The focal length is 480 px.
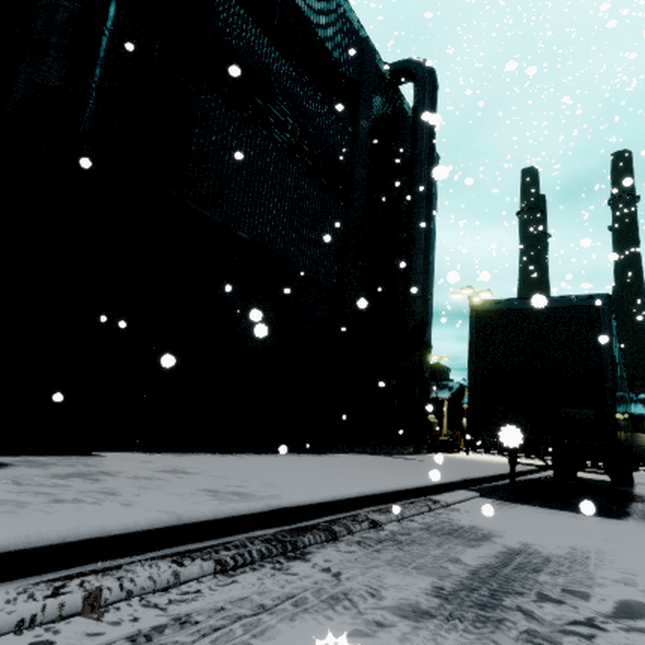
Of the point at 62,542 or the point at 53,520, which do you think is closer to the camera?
the point at 62,542

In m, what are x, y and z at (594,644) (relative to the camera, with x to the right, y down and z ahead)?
(1.52, 1.80, 2.80)

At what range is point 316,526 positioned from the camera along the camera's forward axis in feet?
15.6

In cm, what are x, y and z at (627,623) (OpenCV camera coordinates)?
(198, 194, 324)

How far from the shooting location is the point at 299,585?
3.23m

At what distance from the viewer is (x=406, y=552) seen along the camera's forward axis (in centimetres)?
446

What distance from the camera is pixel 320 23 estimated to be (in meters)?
15.0

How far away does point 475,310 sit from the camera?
1057 cm

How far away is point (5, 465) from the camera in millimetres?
5300

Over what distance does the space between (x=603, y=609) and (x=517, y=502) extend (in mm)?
6394

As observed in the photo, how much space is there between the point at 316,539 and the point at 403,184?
19.1m

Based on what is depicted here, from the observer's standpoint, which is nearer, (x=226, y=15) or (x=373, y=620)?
(x=373, y=620)

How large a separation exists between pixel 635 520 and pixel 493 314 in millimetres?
4382

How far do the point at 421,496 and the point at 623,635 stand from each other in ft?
16.7

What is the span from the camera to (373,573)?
3661 mm

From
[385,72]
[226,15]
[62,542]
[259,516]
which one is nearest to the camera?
[62,542]

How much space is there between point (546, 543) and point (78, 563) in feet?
16.4

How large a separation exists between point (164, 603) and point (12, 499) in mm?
1721

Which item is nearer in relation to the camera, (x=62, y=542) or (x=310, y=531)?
(x=62, y=542)

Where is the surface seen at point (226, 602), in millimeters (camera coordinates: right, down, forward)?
(-558, 1603, 2812)

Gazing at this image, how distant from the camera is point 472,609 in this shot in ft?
10.3

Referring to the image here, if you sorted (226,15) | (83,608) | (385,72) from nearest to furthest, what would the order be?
1. (83,608)
2. (226,15)
3. (385,72)

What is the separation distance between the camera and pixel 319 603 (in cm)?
295
